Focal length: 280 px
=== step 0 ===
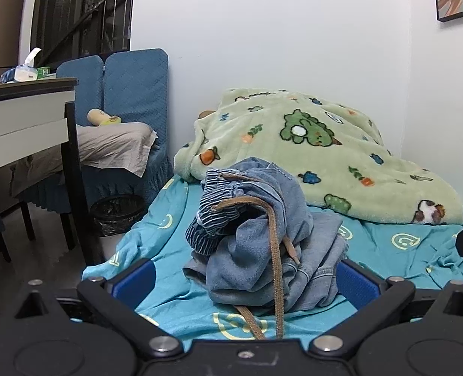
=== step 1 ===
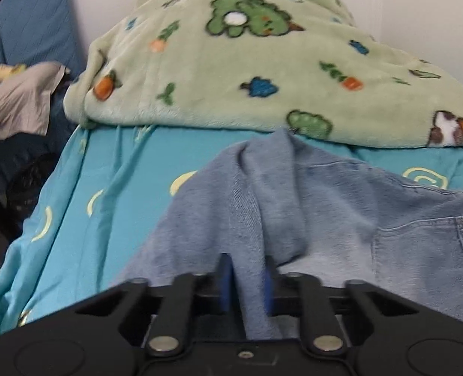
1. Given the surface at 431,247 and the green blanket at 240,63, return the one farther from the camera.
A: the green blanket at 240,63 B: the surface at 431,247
A
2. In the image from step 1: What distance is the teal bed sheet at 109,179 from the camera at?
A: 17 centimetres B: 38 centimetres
B
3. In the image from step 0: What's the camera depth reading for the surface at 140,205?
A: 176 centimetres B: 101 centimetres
B
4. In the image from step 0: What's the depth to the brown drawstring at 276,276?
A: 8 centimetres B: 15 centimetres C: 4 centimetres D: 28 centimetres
D
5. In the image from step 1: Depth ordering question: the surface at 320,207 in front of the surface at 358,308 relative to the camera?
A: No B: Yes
A
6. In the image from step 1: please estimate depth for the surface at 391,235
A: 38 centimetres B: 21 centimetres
B
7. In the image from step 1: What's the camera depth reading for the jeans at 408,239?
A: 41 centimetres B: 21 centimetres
B
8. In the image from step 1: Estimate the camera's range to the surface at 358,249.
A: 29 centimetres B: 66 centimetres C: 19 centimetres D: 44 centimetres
C
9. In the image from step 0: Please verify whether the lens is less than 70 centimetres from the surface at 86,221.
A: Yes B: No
B
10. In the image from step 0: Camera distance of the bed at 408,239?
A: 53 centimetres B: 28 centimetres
A
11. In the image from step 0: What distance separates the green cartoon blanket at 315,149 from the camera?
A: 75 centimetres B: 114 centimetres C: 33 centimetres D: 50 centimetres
A
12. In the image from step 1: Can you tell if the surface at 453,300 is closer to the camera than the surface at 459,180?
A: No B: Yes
B
